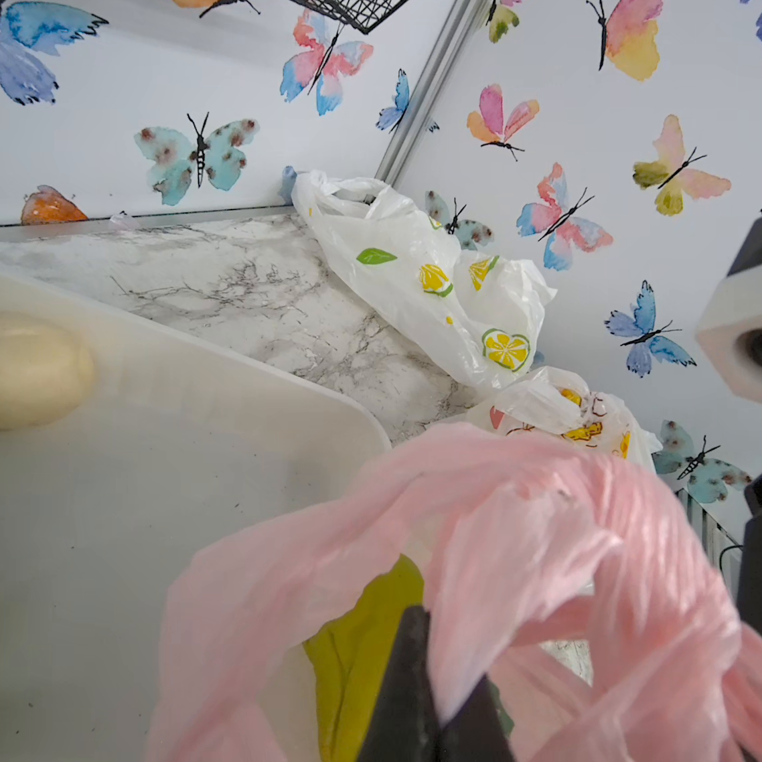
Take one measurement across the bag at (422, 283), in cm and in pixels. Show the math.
Actual size ≈ 34.0 cm
Opposite edges: (305, 220), (535, 343)
Size in the image = √((535 - 305)² + (343 - 220)²) = 261 px
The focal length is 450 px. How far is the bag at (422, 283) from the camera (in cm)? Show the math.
Depth = focal length × actual size / size in the image = 450 × 34.0 / 261 = 58.6 cm
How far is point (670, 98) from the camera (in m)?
0.623
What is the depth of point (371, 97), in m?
0.688
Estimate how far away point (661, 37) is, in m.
0.608
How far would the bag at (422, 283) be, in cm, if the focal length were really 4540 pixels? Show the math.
Depth = focal length × actual size / size in the image = 4540 × 34.0 / 261 = 591.4 cm
